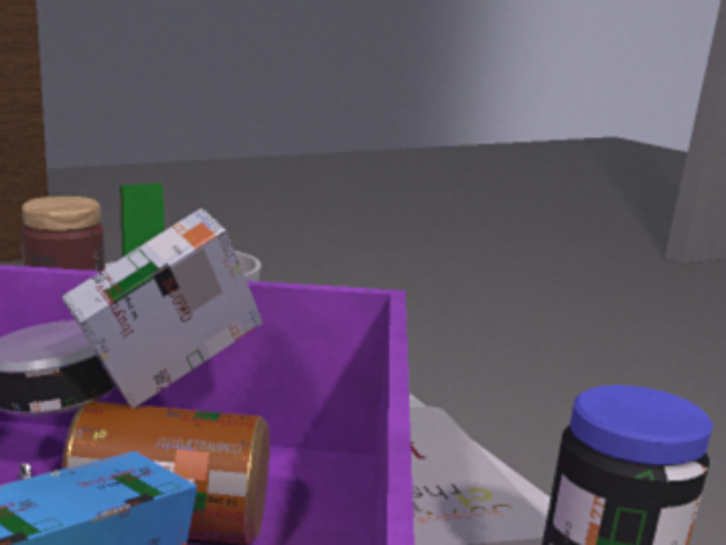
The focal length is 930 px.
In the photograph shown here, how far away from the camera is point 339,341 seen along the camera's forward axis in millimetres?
619

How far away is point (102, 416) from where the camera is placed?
0.504 meters

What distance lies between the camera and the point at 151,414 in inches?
20.09

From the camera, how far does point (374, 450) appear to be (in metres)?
0.641

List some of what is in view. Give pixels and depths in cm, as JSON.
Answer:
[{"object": "can", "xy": [43, 371], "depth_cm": 51.2}, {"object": "box", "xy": [23, 517], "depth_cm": 36.9}]

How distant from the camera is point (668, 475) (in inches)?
17.29

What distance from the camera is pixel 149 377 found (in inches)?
20.16
